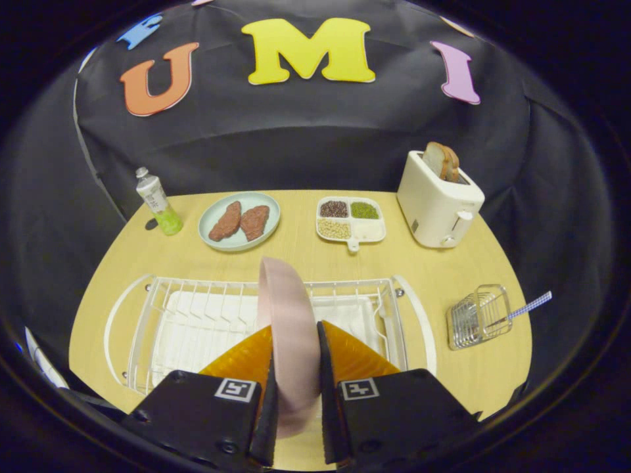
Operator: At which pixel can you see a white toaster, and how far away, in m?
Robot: x=438, y=200, 0.345 m
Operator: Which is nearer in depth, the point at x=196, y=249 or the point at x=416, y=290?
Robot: point at x=416, y=290
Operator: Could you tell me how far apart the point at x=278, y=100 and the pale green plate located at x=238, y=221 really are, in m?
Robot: 0.400
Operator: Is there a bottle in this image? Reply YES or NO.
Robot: YES
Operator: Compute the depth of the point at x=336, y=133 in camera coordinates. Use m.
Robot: 0.541
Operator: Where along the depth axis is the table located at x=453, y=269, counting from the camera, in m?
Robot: 0.387
